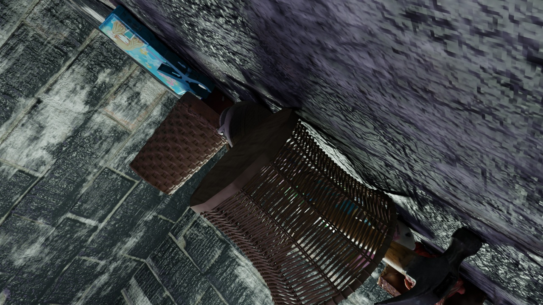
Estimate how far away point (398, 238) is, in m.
0.665
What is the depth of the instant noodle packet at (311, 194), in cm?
110.7
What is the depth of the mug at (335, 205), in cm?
87.5
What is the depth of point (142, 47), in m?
0.853
